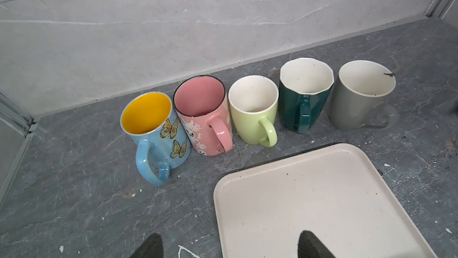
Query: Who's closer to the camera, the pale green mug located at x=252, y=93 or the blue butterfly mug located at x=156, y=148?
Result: the blue butterfly mug
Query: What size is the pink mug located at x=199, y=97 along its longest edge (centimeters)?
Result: 13.4 centimeters
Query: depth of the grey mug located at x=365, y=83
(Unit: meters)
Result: 0.337 meters
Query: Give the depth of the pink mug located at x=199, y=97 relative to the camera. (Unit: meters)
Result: 0.356 meters
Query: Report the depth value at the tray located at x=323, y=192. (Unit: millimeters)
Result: 325 millimeters
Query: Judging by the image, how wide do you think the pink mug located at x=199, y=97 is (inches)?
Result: 3.0 inches
